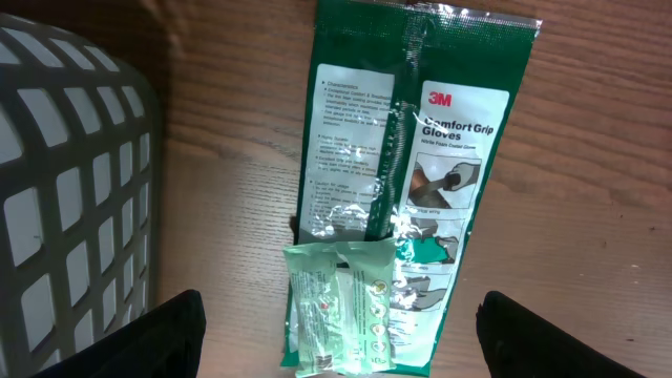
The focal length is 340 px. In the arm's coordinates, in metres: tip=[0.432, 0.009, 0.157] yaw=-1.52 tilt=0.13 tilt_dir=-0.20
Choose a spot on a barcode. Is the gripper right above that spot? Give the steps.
Barcode: at (322, 360)
Where the gripper would land: (330, 165)
Error right in the image ≈ -0.006 m
Error up in the image ≈ -0.158 m
Image right, in the arm's axes = (cos(yaw), sin(yaw)) = (cos(-1.52), sin(-1.52)) = (0.051, -0.999)
Image up, in the arm's axes = (-sin(yaw), cos(yaw)) = (0.999, 0.051)
Move = error right × image right + error up × image up = -0.006 × (0.051, -0.999) + (-0.158) × (0.999, 0.051) = (-0.158, -0.002) m
New position = tip + move = (0.432, 0.009) + (-0.158, -0.002) = (0.274, 0.007) m
Distance to move = √((-0.158)² + (-0.002)²) = 0.158 m
Lined up (within 0.02 m)? 0.158 ≥ 0.02, so no
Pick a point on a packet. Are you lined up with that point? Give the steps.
Packet: at (418, 64)
Where the gripper would land: (330, 165)
Error right in the image ≈ 0.058 m
Error up in the image ≈ 0.068 m
Image right, in the arm's axes = (cos(yaw), sin(yaw)) = (cos(-1.52), sin(-1.52)) = (0.051, -0.999)
Image up, in the arm's axes = (-sin(yaw), cos(yaw)) = (0.999, 0.051)
Move = error right × image right + error up × image up = 0.058 × (0.051, -0.999) + 0.068 × (0.999, 0.051) = (0.071, -0.054) m
New position = tip + move = (0.432, 0.009) + (0.071, -0.054) = (0.503, -0.045) m
Distance to move = √(0.071² + (-0.054)²) = 0.089 m
Lined up (within 0.02 m)? 0.089 ≥ 0.02, so no
